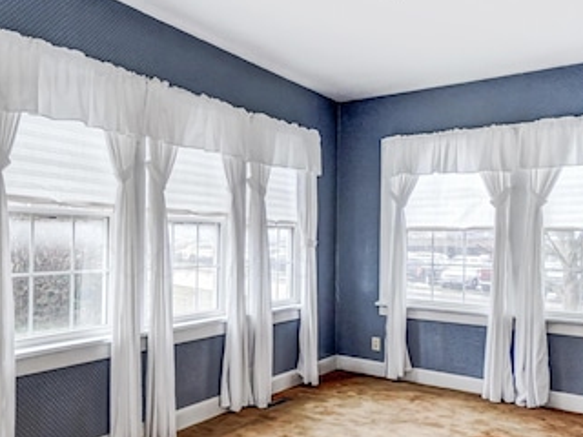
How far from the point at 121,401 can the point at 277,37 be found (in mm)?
2654

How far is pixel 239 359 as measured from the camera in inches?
162

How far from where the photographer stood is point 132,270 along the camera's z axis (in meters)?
3.20

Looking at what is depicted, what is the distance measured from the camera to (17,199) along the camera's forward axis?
2.68 meters

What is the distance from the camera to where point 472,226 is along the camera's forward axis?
16.8ft

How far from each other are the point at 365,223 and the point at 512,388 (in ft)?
6.21

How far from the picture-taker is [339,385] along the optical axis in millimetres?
5045

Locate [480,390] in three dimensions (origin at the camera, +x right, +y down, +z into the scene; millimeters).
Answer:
(1561, 1468, 4988)

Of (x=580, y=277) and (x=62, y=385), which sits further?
(x=580, y=277)

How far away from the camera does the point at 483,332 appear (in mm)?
5013

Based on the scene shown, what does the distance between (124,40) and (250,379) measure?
257 cm

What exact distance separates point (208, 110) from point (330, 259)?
231 centimetres

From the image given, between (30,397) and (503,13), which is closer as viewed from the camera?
(30,397)

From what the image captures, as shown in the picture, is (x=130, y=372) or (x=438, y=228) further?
(x=438, y=228)

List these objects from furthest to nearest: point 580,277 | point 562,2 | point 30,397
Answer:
point 580,277 → point 562,2 → point 30,397

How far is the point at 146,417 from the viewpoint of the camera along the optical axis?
3332 mm

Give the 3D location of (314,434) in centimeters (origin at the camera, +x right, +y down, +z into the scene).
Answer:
(14, 145, 375)

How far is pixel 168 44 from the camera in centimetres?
368

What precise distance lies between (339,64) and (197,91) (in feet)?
4.28

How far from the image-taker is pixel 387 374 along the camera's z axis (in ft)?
17.4

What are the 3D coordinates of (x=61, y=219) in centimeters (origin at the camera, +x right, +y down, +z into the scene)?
(-128, 0, 298)

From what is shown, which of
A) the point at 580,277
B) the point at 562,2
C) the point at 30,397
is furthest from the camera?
the point at 580,277

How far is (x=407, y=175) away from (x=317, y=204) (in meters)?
0.83
